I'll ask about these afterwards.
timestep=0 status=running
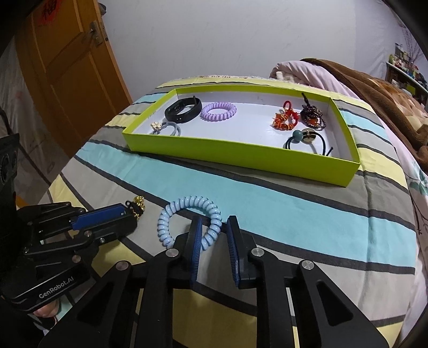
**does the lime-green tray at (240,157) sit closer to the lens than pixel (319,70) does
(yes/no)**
Yes

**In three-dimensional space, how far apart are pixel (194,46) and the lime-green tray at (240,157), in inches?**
46.7 inches

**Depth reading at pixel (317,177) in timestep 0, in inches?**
5.1 inches

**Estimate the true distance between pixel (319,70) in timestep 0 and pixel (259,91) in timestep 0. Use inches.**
15.2 inches

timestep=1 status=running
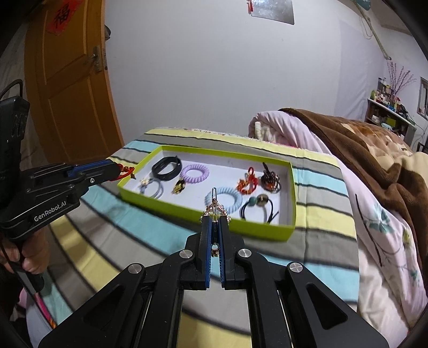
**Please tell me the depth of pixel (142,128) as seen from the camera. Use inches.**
49.9 inches

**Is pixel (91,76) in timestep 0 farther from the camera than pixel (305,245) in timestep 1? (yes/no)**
Yes

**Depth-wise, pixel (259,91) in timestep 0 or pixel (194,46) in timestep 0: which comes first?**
Pixel (259,91) in timestep 0

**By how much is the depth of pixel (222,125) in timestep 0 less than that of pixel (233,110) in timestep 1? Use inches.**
41.0 inches

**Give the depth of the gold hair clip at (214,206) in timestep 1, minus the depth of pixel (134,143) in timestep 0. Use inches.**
-2.2 inches

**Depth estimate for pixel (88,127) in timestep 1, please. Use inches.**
34.2 inches

